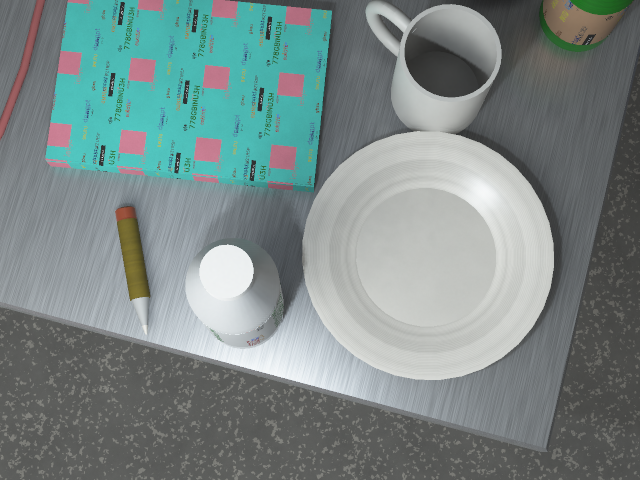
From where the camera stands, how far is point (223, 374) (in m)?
1.579

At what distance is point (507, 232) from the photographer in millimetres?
856

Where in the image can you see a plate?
[428, 255]

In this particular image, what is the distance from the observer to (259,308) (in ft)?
2.360

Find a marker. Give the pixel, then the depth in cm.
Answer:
[134,262], 84.4 cm

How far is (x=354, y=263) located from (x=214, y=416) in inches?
29.99

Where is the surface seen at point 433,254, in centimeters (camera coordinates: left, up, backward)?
(-7.9, -1.0, -85.7)

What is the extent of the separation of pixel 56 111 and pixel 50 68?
4.3cm

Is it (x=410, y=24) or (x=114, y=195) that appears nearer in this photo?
(x=410, y=24)

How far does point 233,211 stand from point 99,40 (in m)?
0.153

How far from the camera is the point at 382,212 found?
86.2 centimetres

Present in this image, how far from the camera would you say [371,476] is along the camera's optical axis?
5.113 ft

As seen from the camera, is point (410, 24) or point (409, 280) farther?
point (409, 280)

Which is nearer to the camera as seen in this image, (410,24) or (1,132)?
(410,24)

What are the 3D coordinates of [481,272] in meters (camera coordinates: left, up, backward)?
(-0.112, -0.023, -0.855)

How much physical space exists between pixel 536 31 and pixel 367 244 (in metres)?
0.200

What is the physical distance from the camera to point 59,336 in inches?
62.45

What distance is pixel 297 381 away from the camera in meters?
0.846

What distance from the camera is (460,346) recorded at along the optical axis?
0.839m
